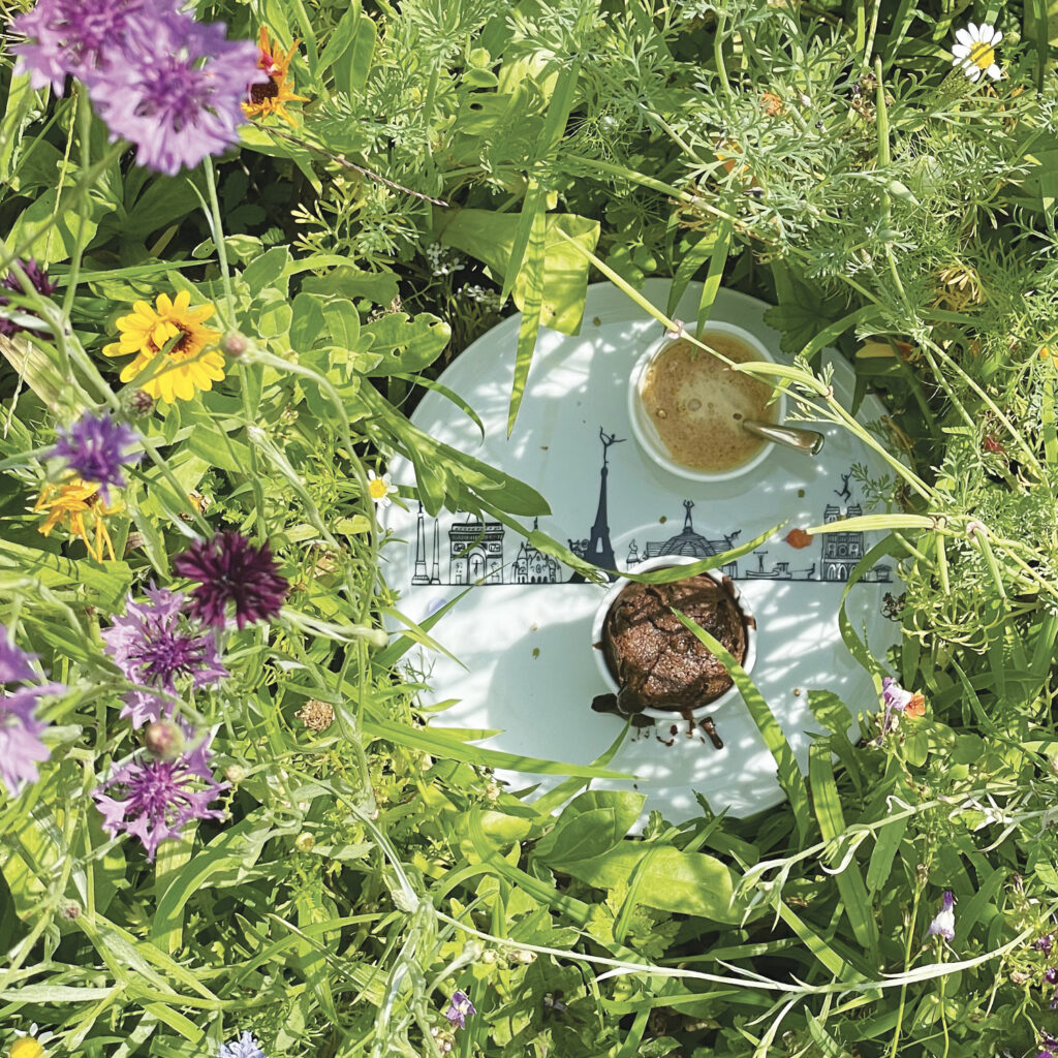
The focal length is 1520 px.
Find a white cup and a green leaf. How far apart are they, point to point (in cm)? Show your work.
White cup: at (663, 565), depth ≈ 60.7 cm
Green leaf: at (832, 834), depth ≈ 58.7 cm
Difference across the image ≈ 12.1 cm
Depth difference = 60.7 - 58.7 = 2.0 cm
Total distance = sqrt(difference across the image^2 + depth difference^2) = sqrt(12.1^2 + 2.0^2) = 12.3 cm
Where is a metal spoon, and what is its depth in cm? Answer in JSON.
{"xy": [787, 436], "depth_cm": 61.3}
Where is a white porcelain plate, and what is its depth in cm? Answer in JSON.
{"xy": [624, 530], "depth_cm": 63.1}
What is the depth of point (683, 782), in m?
0.63
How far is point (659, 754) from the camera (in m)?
0.63
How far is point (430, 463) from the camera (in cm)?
58.3
